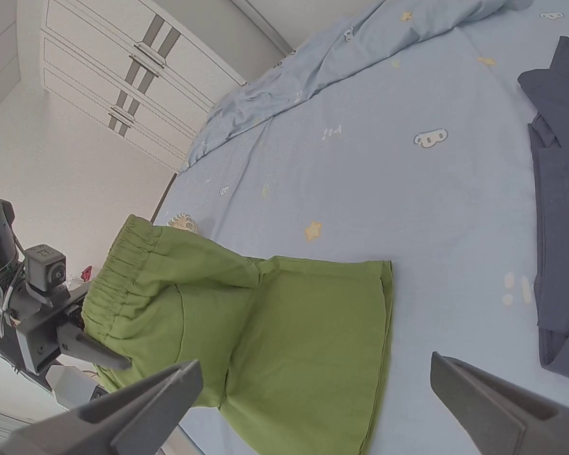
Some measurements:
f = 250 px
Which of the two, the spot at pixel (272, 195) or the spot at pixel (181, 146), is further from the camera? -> spot at pixel (181, 146)
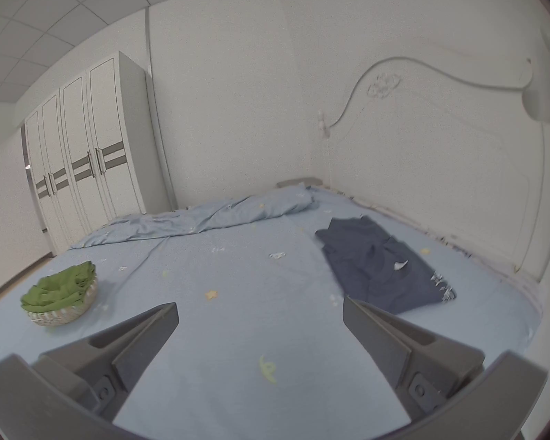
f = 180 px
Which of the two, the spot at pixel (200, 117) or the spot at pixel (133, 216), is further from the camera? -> spot at pixel (200, 117)
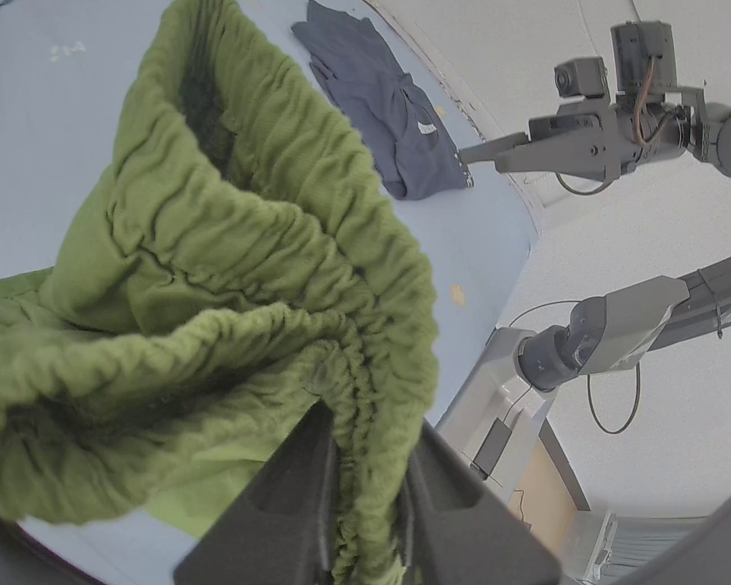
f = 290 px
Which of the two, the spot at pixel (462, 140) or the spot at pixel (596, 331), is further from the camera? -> spot at pixel (462, 140)
